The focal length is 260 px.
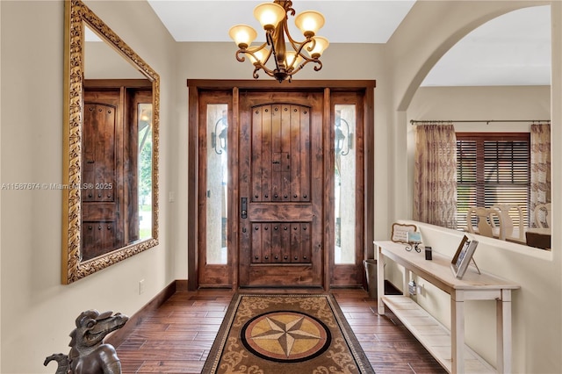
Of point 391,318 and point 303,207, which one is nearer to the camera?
point 391,318

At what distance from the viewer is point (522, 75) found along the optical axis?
3.85 meters

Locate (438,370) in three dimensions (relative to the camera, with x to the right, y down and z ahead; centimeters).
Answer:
(109, 127, 181)

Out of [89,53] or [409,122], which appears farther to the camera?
[409,122]

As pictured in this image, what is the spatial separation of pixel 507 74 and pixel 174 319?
212 inches

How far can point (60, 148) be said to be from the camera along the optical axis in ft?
5.00

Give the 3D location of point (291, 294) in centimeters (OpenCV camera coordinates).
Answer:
(13, 127, 308)

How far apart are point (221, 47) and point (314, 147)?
1.68 metres

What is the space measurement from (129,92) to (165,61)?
973 millimetres

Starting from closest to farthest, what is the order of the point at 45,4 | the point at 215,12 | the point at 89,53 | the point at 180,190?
1. the point at 45,4
2. the point at 89,53
3. the point at 215,12
4. the point at 180,190

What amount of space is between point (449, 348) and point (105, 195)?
2582 millimetres

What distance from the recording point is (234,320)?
8.12 ft

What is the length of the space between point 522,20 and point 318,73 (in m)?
2.11

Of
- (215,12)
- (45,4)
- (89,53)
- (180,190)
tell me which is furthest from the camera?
(180,190)

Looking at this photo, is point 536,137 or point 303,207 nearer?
point 303,207

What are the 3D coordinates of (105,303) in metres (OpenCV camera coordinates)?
(-1.29, 0.86, 1.93)

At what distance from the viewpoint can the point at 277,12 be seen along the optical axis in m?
1.62

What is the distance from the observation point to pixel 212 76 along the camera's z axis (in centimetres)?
322

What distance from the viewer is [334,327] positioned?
2354 mm

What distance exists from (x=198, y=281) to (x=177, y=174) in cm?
136

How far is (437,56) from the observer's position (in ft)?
7.75

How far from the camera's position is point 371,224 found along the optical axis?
321cm

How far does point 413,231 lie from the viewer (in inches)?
103
